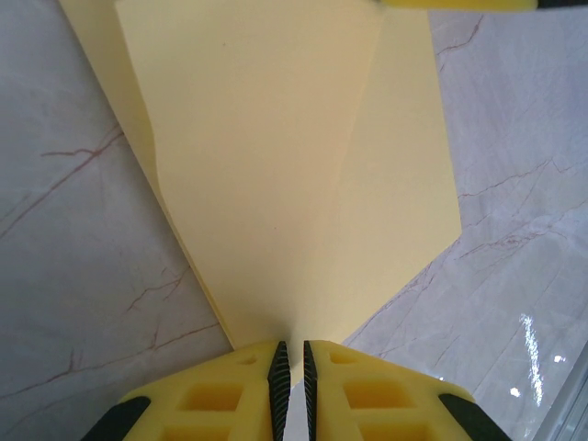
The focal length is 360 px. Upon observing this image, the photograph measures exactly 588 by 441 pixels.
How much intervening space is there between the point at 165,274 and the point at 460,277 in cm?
11.5

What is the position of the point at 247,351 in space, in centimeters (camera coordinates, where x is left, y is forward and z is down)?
(0.9, 8.1, 2.9)

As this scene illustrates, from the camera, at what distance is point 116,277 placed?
0.222ft

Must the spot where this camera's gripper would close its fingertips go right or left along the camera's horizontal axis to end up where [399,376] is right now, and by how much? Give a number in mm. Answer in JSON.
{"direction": "right", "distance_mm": 20}

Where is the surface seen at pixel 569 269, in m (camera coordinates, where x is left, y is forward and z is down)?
(-0.166, 0.212, 0.028)

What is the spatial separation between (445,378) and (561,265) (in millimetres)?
115

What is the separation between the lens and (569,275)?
0.21 meters

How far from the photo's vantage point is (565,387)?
0.24 metres

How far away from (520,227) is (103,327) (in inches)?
6.80

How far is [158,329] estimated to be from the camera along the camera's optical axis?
74 mm

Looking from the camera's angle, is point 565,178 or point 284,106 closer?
point 284,106

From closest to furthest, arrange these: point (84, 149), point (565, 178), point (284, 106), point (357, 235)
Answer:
point (84, 149), point (284, 106), point (357, 235), point (565, 178)

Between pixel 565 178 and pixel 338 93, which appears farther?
pixel 565 178

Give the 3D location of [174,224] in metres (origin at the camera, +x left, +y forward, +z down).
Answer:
(0.023, 0.072, 0.001)

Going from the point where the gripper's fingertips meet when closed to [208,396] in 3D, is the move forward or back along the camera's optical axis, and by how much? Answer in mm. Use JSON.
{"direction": "back", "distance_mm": 24}

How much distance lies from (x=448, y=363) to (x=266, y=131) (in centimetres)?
12.3

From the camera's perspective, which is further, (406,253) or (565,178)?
(565,178)

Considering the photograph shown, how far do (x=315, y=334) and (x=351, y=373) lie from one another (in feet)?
0.10

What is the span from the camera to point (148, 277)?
0.233 feet

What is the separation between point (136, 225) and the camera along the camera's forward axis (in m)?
0.07

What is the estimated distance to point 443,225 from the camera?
128mm

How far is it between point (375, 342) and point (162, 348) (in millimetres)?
69

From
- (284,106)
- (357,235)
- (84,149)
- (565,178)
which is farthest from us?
(565,178)

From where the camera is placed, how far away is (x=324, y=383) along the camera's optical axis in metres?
0.07

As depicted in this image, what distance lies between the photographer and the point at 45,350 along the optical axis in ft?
0.20

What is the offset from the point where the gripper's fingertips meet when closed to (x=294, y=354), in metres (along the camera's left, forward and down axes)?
(-0.001, 0.003, 0.000)

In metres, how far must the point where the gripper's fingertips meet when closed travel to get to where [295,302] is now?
0.01
